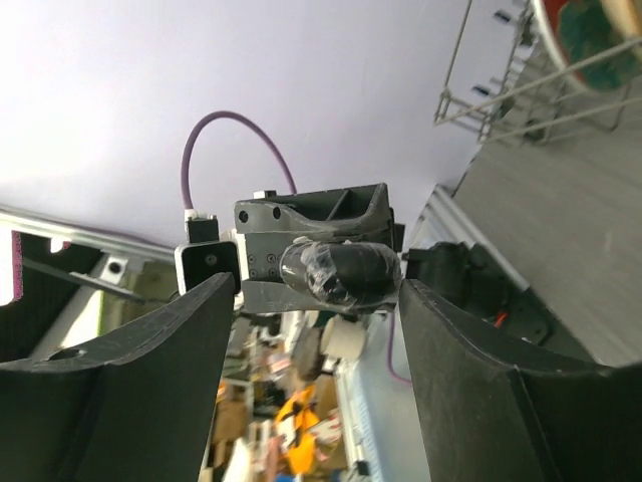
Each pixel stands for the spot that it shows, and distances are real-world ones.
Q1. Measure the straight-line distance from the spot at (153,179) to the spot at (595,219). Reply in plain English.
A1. Roughly 695 mm in a straight line.

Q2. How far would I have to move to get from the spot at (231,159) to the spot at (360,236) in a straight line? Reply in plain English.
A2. They're about 602 mm apart.

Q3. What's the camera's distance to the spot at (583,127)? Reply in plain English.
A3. 477 mm or so.

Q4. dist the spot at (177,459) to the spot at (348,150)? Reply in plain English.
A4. 690 mm

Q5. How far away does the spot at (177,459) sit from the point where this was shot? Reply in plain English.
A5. It's roughly 93 mm from the lens.

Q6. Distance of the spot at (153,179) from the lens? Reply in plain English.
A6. 733 mm, roughly.

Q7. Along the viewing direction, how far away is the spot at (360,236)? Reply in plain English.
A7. The spot at (360,236) sits about 175 mm away.

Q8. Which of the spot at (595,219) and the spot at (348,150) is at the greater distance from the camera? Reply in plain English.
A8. Looks like the spot at (348,150).

